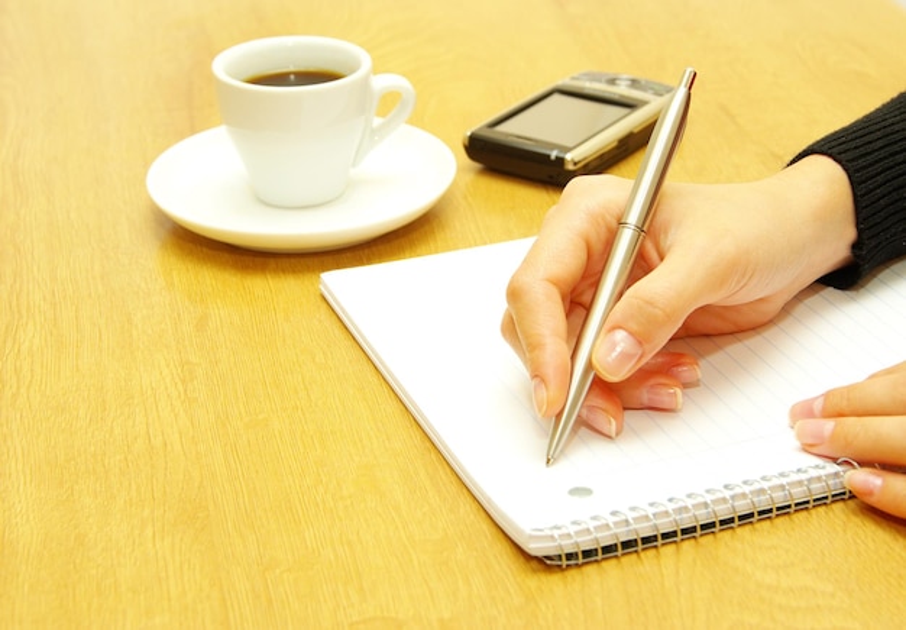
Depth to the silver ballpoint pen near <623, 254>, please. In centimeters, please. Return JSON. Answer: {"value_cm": 56.4}
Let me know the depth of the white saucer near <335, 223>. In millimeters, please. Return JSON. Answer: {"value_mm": 673}
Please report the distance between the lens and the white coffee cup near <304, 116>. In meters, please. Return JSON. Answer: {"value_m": 0.660}
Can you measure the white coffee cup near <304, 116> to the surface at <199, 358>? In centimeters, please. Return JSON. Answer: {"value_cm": 11.8}
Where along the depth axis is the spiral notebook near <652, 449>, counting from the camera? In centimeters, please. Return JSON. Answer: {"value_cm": 54.4}
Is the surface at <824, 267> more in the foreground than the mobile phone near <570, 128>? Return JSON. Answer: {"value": true}
